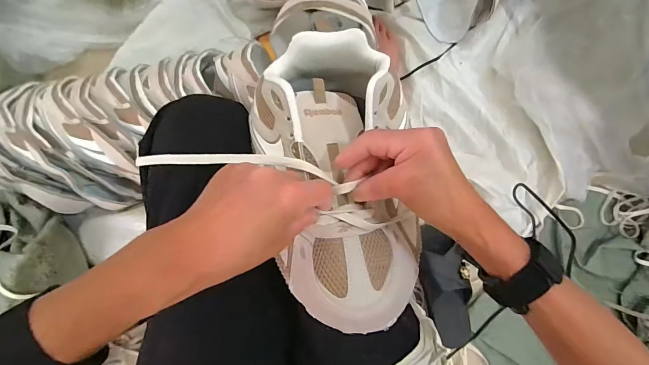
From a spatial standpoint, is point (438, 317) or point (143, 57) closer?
point (438, 317)

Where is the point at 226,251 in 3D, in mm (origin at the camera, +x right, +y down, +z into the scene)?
(-59, 42, 213)

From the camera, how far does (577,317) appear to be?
0.755 ft

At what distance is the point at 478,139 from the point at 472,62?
16.6 cm

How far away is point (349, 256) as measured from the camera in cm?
28.7

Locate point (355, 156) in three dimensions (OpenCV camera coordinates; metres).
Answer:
(0.025, -0.020, 0.271)

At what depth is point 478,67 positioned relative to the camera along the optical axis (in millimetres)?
679

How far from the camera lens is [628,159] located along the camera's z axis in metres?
0.584

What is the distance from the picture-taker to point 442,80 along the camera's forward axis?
64.8 cm

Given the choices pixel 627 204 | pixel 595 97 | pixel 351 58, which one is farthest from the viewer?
pixel 627 204

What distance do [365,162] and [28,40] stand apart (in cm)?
75.8

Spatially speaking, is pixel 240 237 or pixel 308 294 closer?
pixel 240 237

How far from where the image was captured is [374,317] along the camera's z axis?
11.55 inches

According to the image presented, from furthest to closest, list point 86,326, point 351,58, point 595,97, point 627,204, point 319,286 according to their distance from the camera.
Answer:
point 627,204 > point 595,97 > point 351,58 > point 319,286 > point 86,326

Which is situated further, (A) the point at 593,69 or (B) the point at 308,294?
(A) the point at 593,69

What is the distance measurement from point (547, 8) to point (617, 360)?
652mm

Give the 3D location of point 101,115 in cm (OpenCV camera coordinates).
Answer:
(-32.8, -9.8, 52.0)

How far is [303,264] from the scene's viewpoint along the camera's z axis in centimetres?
30.0

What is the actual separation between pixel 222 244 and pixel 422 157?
0.145 meters

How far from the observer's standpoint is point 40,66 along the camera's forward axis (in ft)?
2.226

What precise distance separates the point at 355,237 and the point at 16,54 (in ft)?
2.371

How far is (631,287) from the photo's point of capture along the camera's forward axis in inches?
25.07

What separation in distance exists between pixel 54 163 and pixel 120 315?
1.478ft
